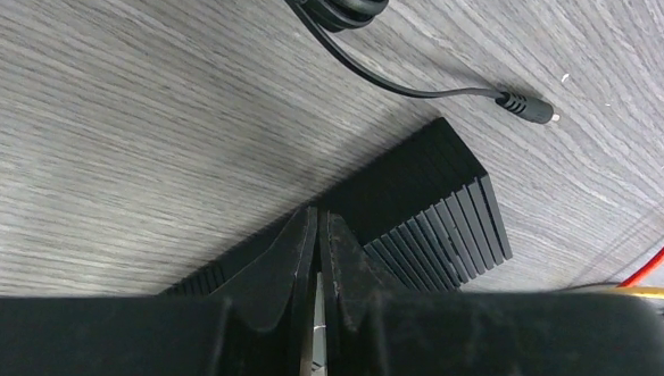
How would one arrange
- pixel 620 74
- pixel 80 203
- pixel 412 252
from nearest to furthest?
pixel 80 203, pixel 412 252, pixel 620 74

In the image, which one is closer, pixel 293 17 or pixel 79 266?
pixel 293 17

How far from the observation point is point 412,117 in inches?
6.20

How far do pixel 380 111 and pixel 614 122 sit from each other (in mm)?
120

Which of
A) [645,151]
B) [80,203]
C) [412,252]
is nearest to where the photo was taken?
[80,203]

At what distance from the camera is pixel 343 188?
0.542 feet

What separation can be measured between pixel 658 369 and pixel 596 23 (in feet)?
0.52

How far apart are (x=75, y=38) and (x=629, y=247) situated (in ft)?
1.13

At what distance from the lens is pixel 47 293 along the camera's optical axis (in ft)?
0.50

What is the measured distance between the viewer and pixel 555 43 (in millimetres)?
159

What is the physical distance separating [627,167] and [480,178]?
138mm

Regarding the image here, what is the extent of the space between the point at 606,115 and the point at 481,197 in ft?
0.28

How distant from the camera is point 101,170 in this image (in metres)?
0.13

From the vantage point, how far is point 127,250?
0.15 meters

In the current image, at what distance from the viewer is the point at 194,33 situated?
0.11m

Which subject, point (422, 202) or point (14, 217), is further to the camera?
point (422, 202)

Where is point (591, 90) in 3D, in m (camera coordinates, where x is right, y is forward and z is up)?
(0.099, 0.185, 0.037)

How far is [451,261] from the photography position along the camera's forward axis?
0.571 ft

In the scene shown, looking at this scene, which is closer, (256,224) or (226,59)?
(226,59)

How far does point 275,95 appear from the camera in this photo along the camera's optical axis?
0.430ft

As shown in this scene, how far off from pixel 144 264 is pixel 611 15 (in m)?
0.17

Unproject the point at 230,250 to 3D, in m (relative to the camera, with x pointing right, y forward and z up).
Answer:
(-0.035, 0.171, -0.021)

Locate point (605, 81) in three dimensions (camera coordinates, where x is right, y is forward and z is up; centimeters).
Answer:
(10.4, 18.5, 4.1)
